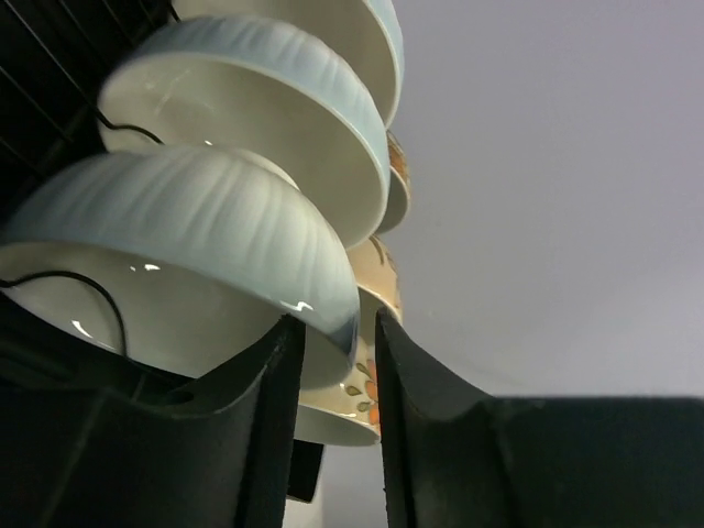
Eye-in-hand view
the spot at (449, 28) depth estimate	45.2 centimetres
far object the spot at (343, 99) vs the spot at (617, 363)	The spot at (617, 363)
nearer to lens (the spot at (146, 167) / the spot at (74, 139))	The spot at (146, 167)
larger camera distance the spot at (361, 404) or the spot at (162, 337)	The spot at (361, 404)
